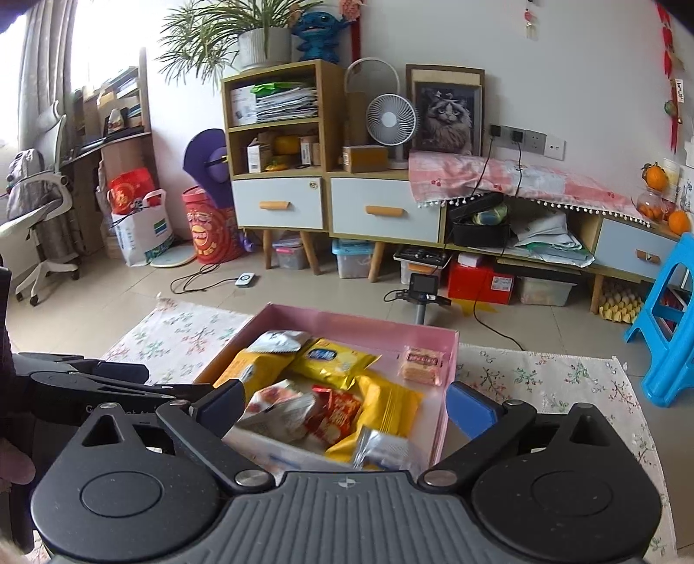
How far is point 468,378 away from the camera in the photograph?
0.357 meters

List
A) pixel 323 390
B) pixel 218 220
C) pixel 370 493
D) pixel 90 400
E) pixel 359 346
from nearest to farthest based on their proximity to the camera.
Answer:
1. pixel 370 493
2. pixel 90 400
3. pixel 323 390
4. pixel 359 346
5. pixel 218 220

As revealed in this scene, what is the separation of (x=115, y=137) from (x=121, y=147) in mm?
91

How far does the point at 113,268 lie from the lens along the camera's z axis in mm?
1491

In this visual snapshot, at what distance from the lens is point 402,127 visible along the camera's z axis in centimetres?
94.3

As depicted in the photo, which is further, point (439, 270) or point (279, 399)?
point (439, 270)

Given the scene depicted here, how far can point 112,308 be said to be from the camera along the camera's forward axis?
115.5 centimetres

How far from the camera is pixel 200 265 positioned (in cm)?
139.8

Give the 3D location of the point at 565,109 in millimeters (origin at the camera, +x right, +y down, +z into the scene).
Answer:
(809, -737, 828)

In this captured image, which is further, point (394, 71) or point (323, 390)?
point (394, 71)

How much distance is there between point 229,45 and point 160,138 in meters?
0.722

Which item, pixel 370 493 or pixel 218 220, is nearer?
pixel 370 493

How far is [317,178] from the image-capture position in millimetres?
1010

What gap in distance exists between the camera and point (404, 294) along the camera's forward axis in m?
0.986

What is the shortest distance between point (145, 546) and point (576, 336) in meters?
1.164

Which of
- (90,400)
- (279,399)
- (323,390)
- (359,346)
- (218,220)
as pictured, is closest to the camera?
(90,400)

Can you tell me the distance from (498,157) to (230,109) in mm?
1006

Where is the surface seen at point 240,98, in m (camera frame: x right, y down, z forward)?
(-0.391, -0.752, 0.941)

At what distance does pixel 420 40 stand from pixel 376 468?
1.308m

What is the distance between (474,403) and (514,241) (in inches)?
39.36

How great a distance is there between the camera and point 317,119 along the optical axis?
90.1 cm

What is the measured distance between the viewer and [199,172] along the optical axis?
1.122 m

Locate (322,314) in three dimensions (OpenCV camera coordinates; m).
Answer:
(-0.034, 0.010, 0.409)
